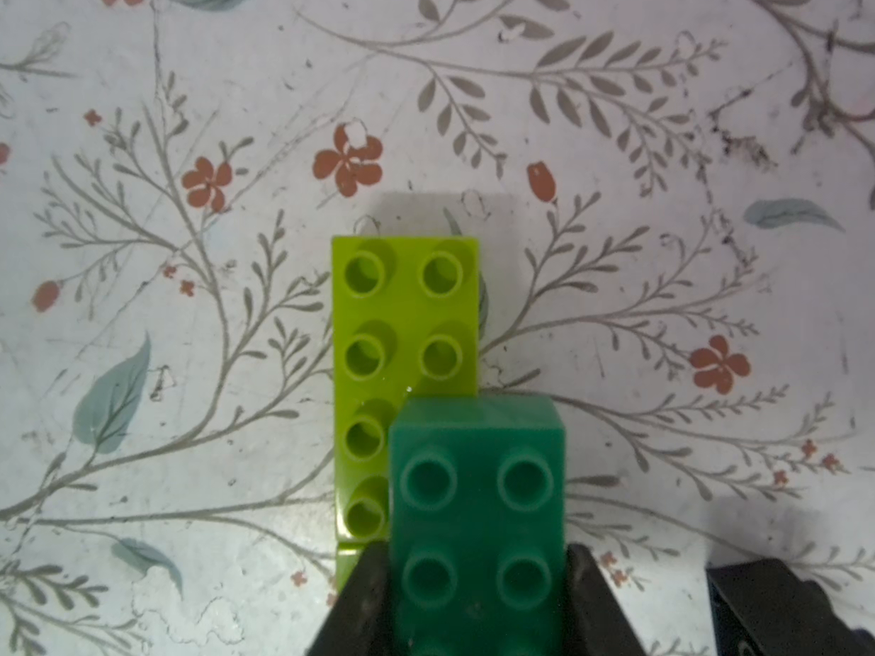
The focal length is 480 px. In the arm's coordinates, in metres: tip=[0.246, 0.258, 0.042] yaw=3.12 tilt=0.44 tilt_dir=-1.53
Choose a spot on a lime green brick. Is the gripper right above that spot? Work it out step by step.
Lime green brick: pixel (402, 314)
Spot straight below the gripper: (480, 575)
Error right in the image ≈ -0.017 m
Error up in the image ≈ 0.048 m
Image right, in the arm's axes = (cos(yaw), sin(yaw)) = (cos(3.12), sin(3.12)) = (-1.000, 0.022)
Image up, in the arm's axes = (-sin(yaw), cos(yaw)) = (-0.022, -1.000)
Move = error right · image right + error up · image up = -0.017 · (-1.000, 0.022) + 0.048 · (-0.022, -1.000) = (0.016, -0.048) m
Target = tip + move = (0.246, 0.258) + (0.016, -0.048) = (0.262, 0.210) m
Distance to move = √(0.016² + (-0.048)²) = 0.051 m
Lined up (within 0.02 m)? 0.051 ≥ 0.02, so no
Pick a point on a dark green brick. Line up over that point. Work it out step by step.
Dark green brick: pixel (477, 499)
Spot straight below the gripper: (480, 575)
Error right in the image ≈ 0.000 m
Error up in the image ≈ 0.019 m
Image right, in the arm's axes = (cos(yaw), sin(yaw)) = (cos(3.12), sin(3.12)) = (-1.000, 0.022)
Image up, in the arm's axes = (-sin(yaw), cos(yaw)) = (-0.022, -1.000)
Move = error right · image right + error up · image up = 0.000 · (-1.000, 0.022) + 0.019 · (-0.022, -1.000) = (0.000, -0.019) m
Target = tip + move = (0.246, 0.258) + (0.000, -0.019) = (0.246, 0.239) m
Distance to move = √(0.000² + (-0.019)²) = 0.019 m
Lined up before the move (within 0.02 m)? 0.019 < 0.02, so yes
